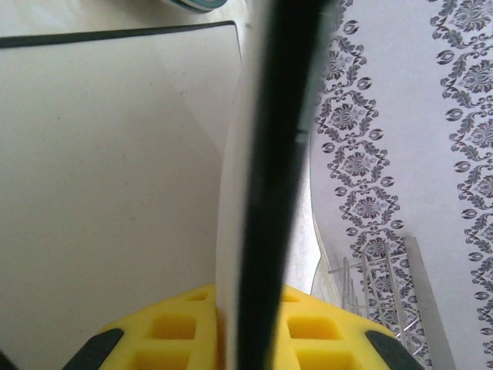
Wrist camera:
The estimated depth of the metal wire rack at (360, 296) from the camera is 436mm.
